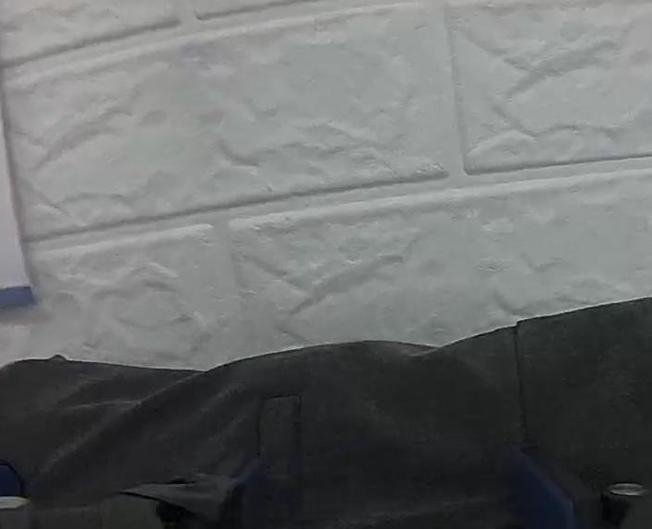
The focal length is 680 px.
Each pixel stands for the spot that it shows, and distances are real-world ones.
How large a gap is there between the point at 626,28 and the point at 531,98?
0.165ft

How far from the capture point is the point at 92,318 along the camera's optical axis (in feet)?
0.959

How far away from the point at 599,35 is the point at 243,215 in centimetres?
16.1

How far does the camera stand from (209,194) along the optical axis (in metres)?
0.275

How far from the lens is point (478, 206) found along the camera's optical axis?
269 mm

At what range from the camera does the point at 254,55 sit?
0.852ft

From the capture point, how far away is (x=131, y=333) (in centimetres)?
29.2

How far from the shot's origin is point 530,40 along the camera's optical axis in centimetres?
25.0

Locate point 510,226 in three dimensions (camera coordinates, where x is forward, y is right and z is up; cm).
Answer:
(26.9, 7.4, 1.6)

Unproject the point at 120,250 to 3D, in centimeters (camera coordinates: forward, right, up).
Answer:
(28.4, -8.8, 0.6)

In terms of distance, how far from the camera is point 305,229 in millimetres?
276

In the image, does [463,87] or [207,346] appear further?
[207,346]

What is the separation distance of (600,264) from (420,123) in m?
0.095

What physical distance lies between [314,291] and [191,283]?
52 millimetres

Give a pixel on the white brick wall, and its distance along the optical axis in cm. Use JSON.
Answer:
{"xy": [485, 61], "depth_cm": 25.4}

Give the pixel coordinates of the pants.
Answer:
(393, 429)

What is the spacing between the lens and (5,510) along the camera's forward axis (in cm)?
8.2

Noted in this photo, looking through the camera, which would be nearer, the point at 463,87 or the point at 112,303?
the point at 463,87
